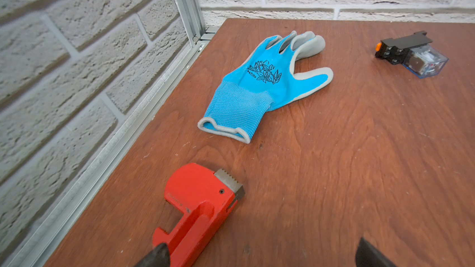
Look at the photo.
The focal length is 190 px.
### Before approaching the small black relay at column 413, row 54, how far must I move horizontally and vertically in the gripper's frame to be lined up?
7.9 in to the right, then 2.7 in up

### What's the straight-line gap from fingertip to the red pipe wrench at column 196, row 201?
Approximately 3.0 in

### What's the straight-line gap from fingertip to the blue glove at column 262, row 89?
Approximately 7.2 in

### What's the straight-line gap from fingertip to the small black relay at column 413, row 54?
Approximately 11.8 in

